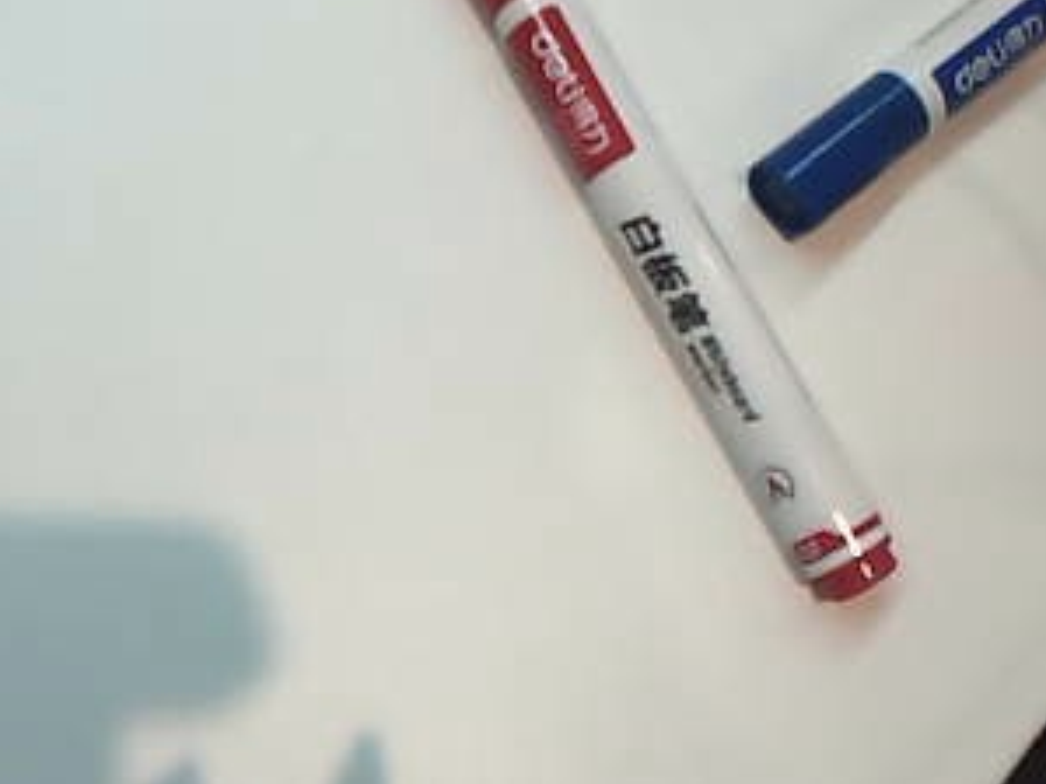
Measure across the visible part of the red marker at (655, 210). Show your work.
Physical size ≈ 1.6 cm
Edges: (605, 238), (688, 192)
Size in pixels = √((688 − 605)² + (238 − 192)²) = 95 px
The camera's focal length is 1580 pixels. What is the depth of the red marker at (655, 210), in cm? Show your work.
Distance from the camera = focal length × physical size ÷ size in pixels = 1580 × 1.6 ÷ 95 = 26.6 cm
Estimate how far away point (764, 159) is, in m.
0.27
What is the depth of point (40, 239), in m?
0.25
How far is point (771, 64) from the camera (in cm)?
28.5
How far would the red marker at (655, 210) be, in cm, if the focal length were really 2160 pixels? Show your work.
Distance from the camera = focal length × physical size ÷ size in pixels = 2160 × 1.6 ÷ 95 = 36.4 cm
